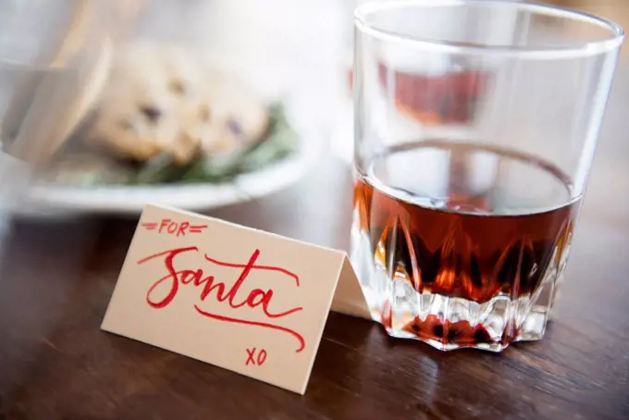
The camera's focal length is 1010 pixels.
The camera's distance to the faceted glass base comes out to 370 millimetres.
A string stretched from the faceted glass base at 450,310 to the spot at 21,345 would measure 155 millimetres.
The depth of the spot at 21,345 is 365 millimetres.
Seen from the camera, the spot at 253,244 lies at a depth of 371 millimetres.
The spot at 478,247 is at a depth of 362 millimetres.
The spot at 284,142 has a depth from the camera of 512 millimetres.
